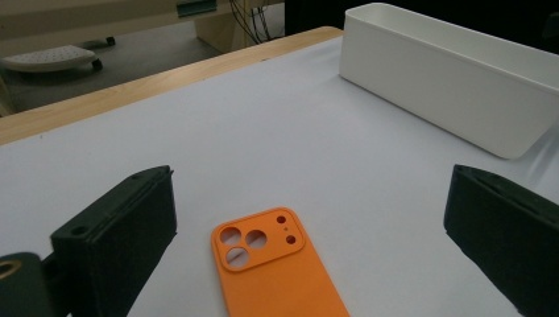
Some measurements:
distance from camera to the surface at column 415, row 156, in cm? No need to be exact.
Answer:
33 centimeters
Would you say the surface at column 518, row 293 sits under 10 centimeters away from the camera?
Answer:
Yes
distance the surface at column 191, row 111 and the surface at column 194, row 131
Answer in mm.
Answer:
40 millimeters
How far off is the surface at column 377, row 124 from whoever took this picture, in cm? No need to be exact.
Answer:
37 centimeters
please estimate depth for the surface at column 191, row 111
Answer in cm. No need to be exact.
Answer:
37 centimeters
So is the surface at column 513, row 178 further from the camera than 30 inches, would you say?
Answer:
No
